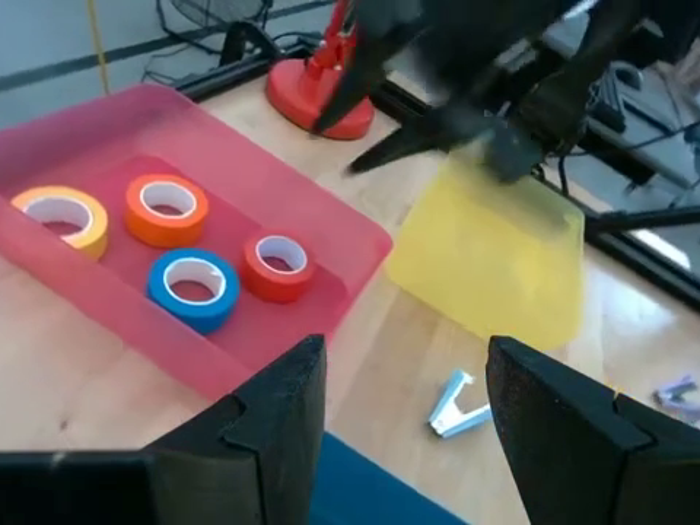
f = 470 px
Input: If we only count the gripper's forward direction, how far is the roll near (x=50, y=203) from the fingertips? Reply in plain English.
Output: The roll near (x=50, y=203) lies ahead of the gripper tips, along the gripper axis, by 0.230 m.
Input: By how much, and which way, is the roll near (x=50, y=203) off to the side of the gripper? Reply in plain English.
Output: The sideways correction needed to align the end effector with the roll near (x=50, y=203) is 0.230 m left.
